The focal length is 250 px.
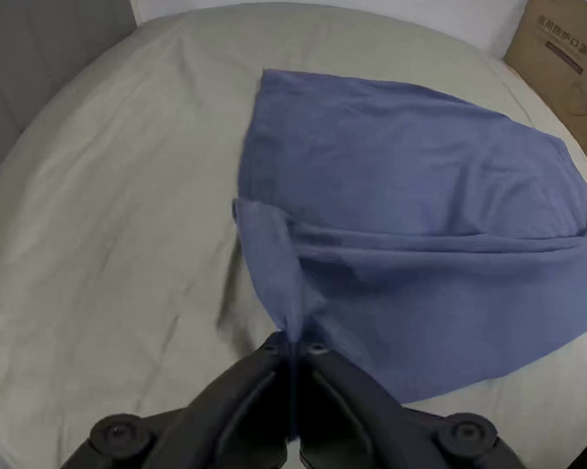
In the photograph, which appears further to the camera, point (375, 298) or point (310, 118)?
point (310, 118)

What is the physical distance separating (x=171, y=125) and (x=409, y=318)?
28.8 centimetres

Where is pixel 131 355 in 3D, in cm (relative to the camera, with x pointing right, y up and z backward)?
(-10.4, -7.8, -12.5)

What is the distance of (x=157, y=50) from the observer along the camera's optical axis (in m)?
0.358

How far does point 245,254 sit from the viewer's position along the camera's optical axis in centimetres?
16.2

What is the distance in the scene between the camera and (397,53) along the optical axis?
373mm

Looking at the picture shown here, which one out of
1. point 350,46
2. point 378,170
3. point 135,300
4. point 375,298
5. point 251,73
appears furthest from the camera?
point 350,46

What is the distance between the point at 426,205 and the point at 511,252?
0.349 feet

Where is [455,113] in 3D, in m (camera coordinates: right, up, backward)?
(0.231, 0.172, -0.276)

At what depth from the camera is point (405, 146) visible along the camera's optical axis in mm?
226

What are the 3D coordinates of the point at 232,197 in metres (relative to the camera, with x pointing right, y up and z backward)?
(-0.047, 0.028, -0.185)

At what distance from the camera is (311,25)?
0.427 m

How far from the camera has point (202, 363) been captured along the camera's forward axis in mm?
127

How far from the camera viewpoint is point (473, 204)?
0.198m

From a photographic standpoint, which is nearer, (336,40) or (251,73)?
(251,73)

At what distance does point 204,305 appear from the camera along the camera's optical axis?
0.476ft

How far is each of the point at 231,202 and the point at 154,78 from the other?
0.288 metres

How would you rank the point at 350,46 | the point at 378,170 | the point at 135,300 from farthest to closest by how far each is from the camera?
the point at 350,46
the point at 378,170
the point at 135,300

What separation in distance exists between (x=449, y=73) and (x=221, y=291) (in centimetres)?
54.8

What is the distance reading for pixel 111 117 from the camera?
0.241m

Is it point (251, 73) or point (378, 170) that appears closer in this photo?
point (378, 170)

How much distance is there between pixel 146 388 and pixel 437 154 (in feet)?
1.054

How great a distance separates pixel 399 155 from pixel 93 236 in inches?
11.23
